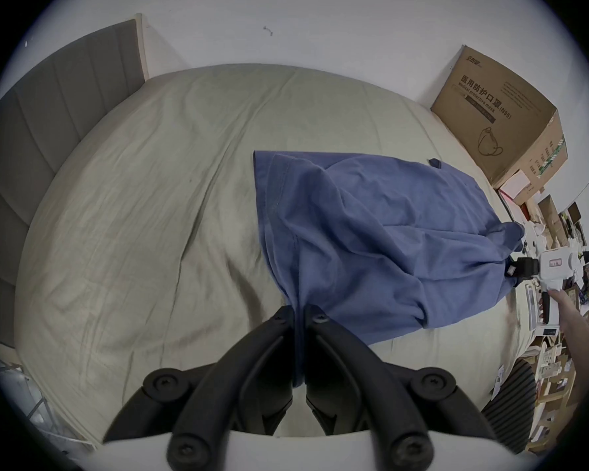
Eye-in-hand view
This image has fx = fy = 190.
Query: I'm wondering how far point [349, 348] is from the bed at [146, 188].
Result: The direct distance between the bed at [146, 188] and point [349, 348] works out to 305 mm.
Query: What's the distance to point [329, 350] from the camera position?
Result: Seen from the camera, point [329, 350] lies at a depth of 67 mm.
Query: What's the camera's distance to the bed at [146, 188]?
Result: From where the picture was taken, the bed at [146, 188] is about 216 mm away.
